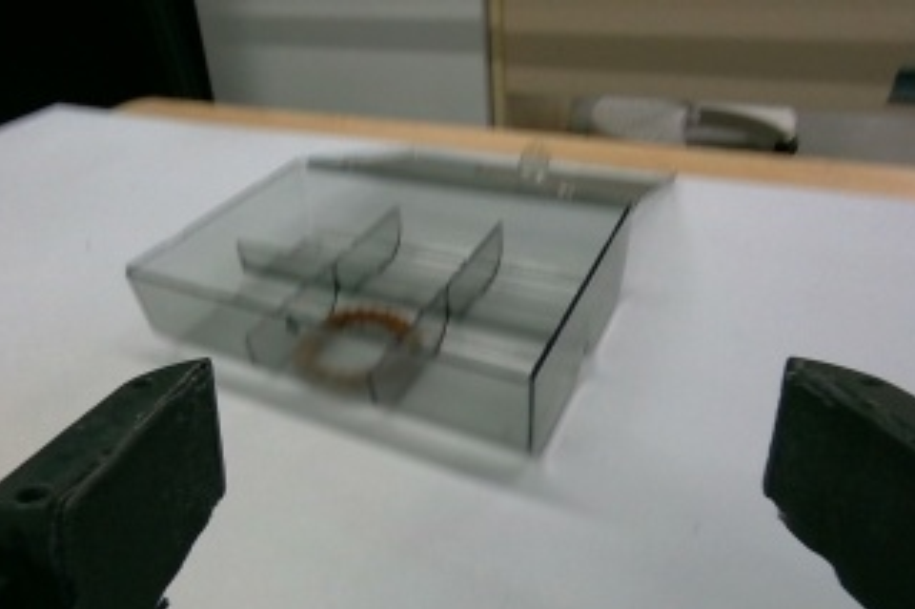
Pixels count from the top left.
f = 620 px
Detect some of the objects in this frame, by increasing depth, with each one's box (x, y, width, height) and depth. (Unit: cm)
brown beaded bracelet: [295, 309, 122, 80]; 23.2 cm
clear plastic compartment box: [129, 154, 534, 298]; 28.2 cm

